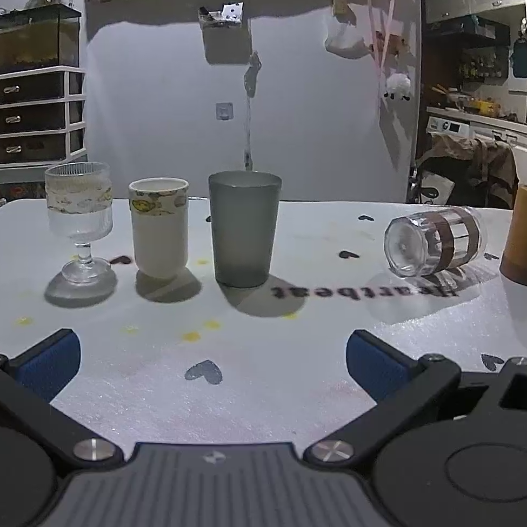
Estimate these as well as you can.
If a vertical crop line were drawn between the grey metal cup near [245, 199] and the white cup near [158, 201], which side, left or right, should you keep to retain the white cup near [158, 201]?
A: right B: left
B
If the image were flipped top-to-bottom, would the grey metal cup near [245, 199] lie to the left or right of the white cup near [158, 201]?
A: left B: right
B
